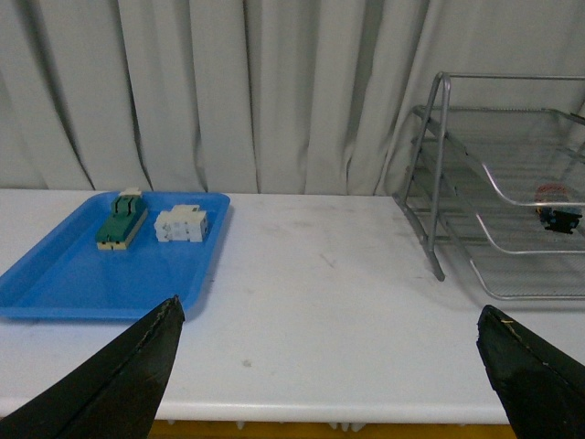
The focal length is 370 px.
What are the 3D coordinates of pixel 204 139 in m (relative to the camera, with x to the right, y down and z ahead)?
(-0.163, -0.158, 0.675)

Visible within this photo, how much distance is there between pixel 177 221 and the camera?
1.914 ft

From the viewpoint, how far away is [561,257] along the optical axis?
57.3 cm

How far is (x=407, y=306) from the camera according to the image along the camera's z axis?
48.1 cm

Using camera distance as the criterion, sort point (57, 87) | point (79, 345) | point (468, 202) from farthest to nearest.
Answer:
point (57, 87)
point (468, 202)
point (79, 345)

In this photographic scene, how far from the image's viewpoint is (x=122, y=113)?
2.156ft

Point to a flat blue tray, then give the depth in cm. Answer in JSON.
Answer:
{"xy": [55, 283], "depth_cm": 50.7}

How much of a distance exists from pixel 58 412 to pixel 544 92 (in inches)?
31.00

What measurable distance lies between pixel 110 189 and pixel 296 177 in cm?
38.5

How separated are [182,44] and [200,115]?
117 mm

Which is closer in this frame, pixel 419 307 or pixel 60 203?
pixel 419 307

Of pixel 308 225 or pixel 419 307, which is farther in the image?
pixel 308 225

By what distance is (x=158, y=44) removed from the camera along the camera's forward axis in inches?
23.03

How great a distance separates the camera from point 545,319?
464 millimetres

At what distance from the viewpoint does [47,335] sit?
0.43 metres

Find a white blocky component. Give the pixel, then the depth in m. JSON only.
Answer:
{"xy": [180, 224], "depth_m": 0.583}

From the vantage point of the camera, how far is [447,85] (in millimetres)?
500

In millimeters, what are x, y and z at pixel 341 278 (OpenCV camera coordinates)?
(71, 77, 529)

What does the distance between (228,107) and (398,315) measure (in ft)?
1.45

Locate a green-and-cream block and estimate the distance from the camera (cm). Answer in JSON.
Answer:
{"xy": [122, 224], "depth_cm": 58.5}
